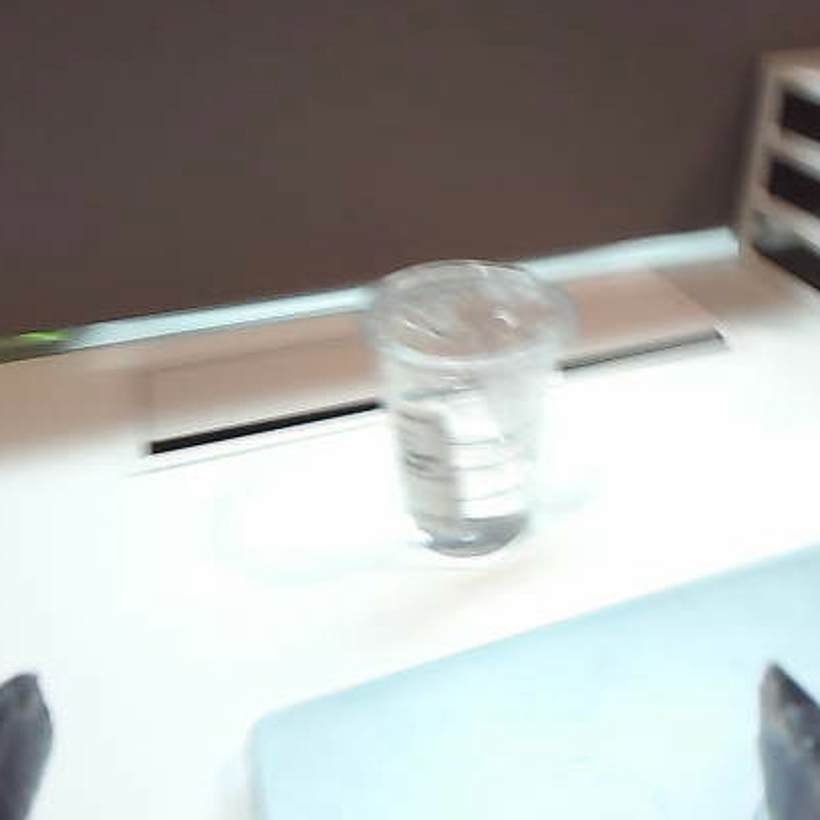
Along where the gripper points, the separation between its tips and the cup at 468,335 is 26 centimetres.
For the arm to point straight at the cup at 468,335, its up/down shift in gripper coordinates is 10 centimetres down.
